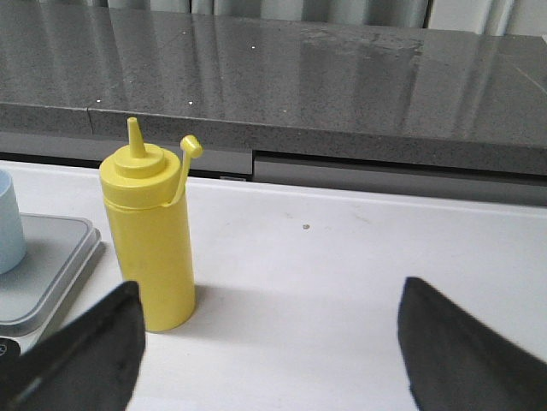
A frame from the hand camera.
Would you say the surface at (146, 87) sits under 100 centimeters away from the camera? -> Yep.
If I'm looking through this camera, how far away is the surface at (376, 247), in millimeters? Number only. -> 500
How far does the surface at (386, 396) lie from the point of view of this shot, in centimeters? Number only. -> 34.8
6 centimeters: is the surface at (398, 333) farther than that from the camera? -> Yep.
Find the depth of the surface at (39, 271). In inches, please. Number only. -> 15.7
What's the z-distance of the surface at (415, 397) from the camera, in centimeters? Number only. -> 10.4
